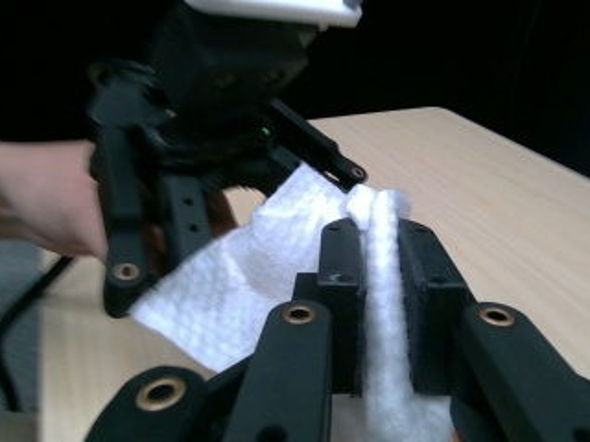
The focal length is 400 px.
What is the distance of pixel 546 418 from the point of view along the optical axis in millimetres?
44

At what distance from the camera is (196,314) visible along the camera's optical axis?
0.10 meters

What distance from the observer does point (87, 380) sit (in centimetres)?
24.5

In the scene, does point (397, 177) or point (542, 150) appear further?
point (542, 150)

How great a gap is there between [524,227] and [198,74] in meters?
0.39

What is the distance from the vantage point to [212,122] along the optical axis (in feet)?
0.48

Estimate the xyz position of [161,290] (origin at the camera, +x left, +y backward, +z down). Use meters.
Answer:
(0.033, -0.104, 0.017)

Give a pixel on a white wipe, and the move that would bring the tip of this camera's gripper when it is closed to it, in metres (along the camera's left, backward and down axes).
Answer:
(247, 277), offset (0.032, 0.005, 0.008)

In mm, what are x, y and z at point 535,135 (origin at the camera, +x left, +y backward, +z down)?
(-911, -1432, -326)

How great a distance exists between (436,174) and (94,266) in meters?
0.38

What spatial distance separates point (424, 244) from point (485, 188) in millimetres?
424

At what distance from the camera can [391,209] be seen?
0.11 m

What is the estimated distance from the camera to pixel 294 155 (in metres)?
0.17

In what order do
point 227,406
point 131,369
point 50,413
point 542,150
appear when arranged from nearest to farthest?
point 227,406
point 50,413
point 131,369
point 542,150

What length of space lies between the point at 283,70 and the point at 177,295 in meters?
0.08

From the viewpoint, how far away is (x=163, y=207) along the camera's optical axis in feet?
0.45

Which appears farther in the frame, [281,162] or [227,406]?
[281,162]

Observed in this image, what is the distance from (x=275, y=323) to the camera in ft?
0.21
